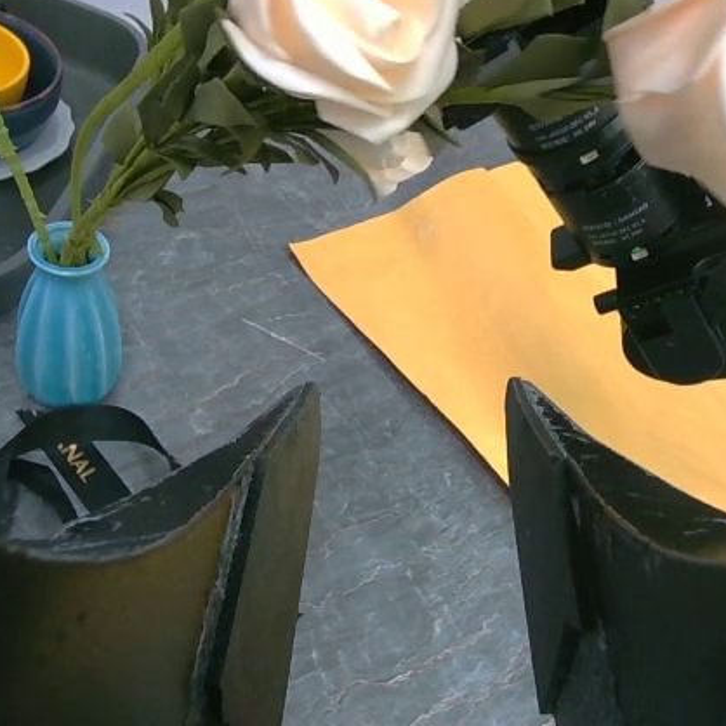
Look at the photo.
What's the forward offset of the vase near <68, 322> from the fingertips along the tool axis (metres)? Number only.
0.15

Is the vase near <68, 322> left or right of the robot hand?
left

